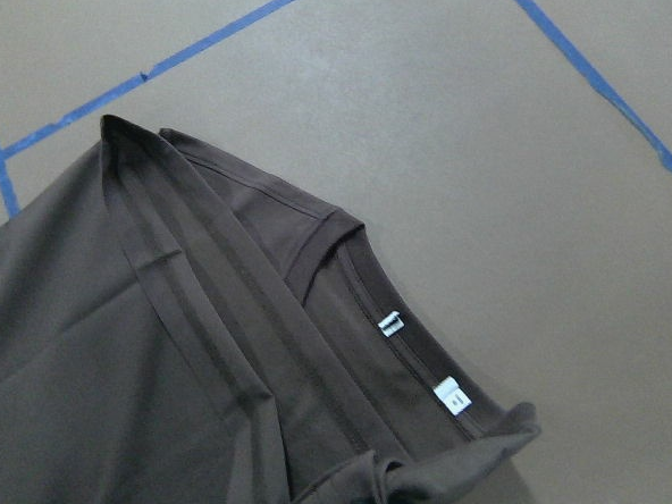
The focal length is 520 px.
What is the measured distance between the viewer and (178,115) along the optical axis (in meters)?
0.39

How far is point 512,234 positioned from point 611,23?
17.0cm

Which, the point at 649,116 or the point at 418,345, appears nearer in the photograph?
the point at 418,345

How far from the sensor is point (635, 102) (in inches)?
13.31

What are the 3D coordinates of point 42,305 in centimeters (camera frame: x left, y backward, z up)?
(19.7, -35.3, -3.6)

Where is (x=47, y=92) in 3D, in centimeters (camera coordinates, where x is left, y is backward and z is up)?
(22.6, -40.9, 12.5)

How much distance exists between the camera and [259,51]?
0.39 metres

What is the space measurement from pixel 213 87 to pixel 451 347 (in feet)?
0.82

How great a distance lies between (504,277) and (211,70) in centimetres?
25.8

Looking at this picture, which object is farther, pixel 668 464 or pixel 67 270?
pixel 67 270

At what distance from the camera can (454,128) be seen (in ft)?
1.15

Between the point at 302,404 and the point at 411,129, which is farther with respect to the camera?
the point at 411,129

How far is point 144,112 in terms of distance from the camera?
390mm

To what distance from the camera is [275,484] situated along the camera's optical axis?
0.967 feet

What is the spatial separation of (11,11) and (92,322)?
29.2 centimetres

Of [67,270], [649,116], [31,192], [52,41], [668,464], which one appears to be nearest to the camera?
[668,464]

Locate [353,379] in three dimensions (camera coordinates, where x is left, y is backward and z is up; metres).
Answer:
(-0.010, -0.309, -0.075)

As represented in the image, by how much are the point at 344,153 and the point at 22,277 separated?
23.7 cm

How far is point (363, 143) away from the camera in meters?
0.36

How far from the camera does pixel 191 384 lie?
32.2cm

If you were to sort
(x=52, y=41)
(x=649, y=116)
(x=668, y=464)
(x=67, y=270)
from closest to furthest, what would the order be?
(x=668, y=464)
(x=649, y=116)
(x=67, y=270)
(x=52, y=41)

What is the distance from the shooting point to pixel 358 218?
0.34 metres

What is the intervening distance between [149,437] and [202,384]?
4.4 cm
